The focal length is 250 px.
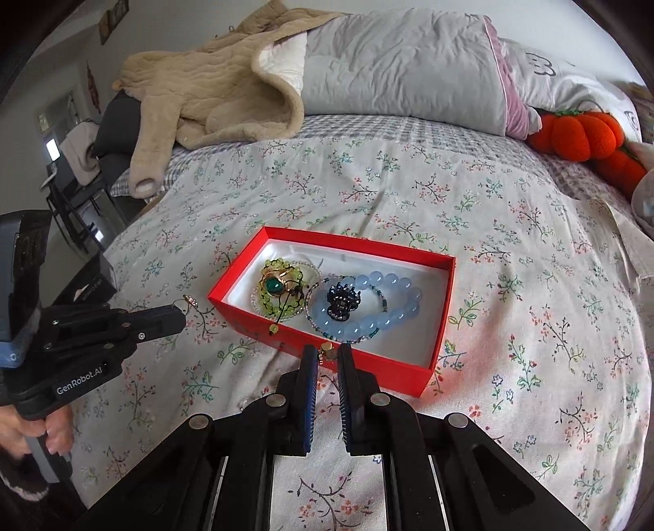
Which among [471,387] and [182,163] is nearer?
[471,387]

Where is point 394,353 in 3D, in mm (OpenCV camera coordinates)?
(42, 42, 152)

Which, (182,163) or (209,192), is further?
(182,163)

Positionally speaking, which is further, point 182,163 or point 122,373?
point 182,163

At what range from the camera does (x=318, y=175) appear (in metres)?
0.399

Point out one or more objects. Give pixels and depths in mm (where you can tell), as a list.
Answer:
- beige blanket (212, 98): 658 mm
- black box (87, 282)
- orange plush (580, 135)
- blue bead bracelet (384, 311)
- red box (359, 241): 199 mm
- grey pillow (400, 65)

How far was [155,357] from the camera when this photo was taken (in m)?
0.219

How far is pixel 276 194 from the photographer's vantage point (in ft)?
1.334

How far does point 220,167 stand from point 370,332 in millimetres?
527

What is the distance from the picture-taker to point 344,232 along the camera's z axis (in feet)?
0.946

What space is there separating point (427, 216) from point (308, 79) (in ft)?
1.901

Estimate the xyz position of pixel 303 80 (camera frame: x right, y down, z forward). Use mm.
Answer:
(-70, -596, 539)

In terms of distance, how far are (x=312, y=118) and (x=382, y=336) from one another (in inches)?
27.37

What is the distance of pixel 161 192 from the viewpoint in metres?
0.639

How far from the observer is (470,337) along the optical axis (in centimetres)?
18.7

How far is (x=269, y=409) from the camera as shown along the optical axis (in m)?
0.070

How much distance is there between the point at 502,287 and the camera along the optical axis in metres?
0.207

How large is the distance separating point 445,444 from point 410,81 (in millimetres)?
689
